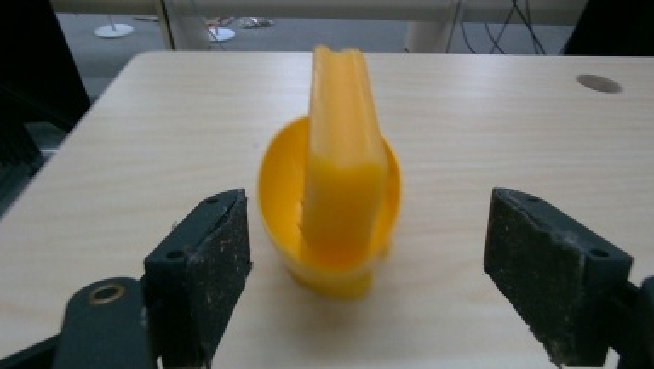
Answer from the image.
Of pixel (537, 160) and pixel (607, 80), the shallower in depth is pixel (537, 160).
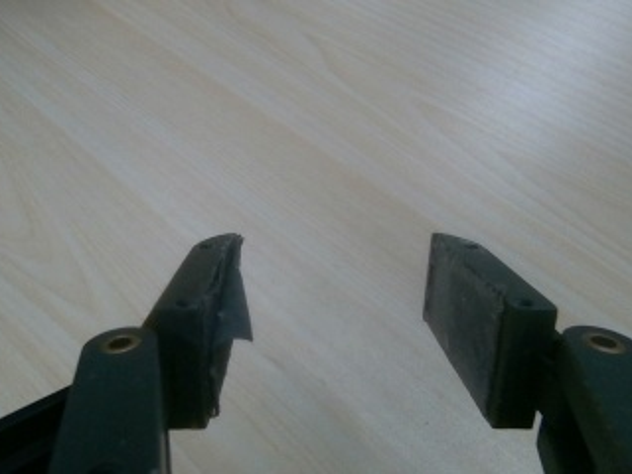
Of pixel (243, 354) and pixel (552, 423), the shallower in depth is pixel (552, 423).
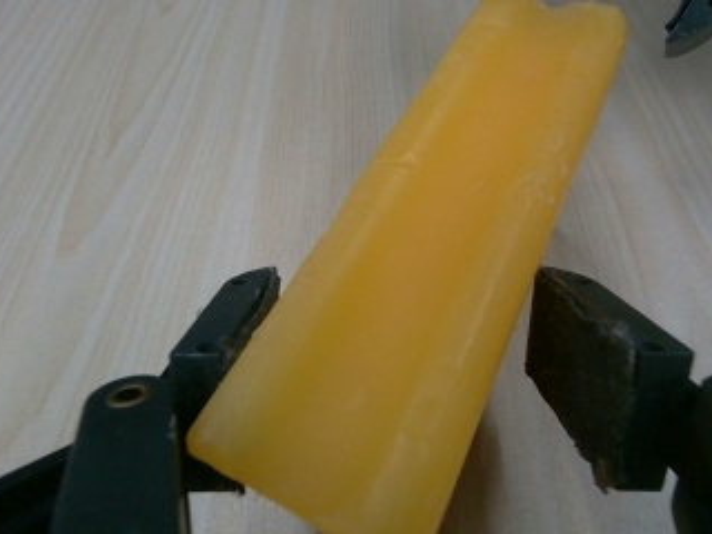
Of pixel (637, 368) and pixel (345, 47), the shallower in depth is pixel (637, 368).
